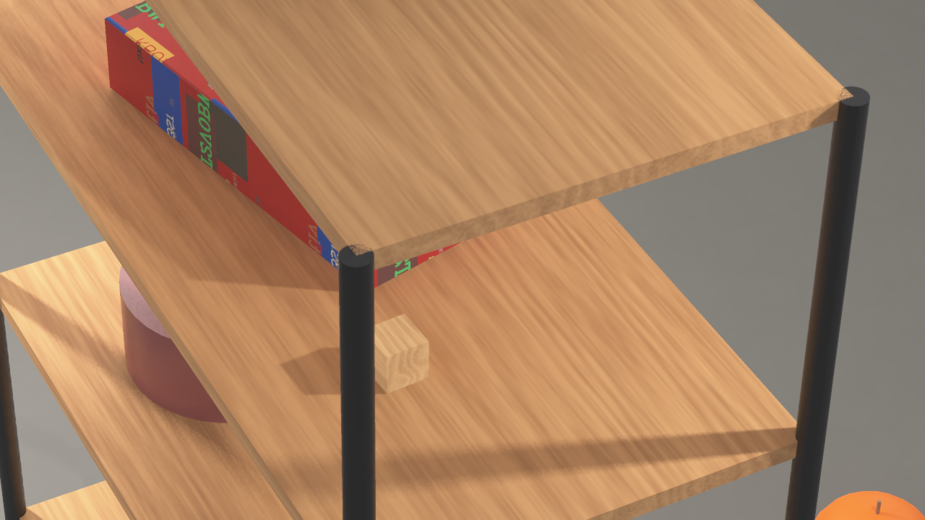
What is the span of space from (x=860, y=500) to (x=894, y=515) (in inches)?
0.90

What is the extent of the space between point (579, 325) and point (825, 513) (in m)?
0.59

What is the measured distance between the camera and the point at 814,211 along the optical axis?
2065 millimetres

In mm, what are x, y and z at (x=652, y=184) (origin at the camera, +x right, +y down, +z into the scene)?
(138, -55, 2086)

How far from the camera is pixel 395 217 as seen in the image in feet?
3.19

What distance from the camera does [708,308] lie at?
1.98 meters

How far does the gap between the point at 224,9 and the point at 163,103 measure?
0.21 m

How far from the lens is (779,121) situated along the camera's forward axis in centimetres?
102.0

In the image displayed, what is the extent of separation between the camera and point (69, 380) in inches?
55.32

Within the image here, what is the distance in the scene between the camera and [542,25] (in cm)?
106.1

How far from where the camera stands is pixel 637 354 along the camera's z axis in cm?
117.4

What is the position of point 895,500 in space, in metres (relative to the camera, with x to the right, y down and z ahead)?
(0.261, 0.145, 1.738)

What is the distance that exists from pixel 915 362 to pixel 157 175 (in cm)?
81.8

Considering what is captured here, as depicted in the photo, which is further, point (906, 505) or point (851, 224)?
point (906, 505)

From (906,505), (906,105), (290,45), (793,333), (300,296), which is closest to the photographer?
(290,45)

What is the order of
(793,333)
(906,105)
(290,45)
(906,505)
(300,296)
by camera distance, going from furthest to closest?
1. (906,105)
2. (793,333)
3. (906,505)
4. (300,296)
5. (290,45)

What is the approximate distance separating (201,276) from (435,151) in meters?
0.23

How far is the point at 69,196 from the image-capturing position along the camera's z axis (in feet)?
6.78

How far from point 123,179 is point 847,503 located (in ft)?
2.09

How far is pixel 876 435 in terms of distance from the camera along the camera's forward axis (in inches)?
74.23

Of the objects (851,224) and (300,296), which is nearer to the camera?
(851,224)

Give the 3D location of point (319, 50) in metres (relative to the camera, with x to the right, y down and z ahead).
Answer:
(-0.052, -0.076, 1.047)
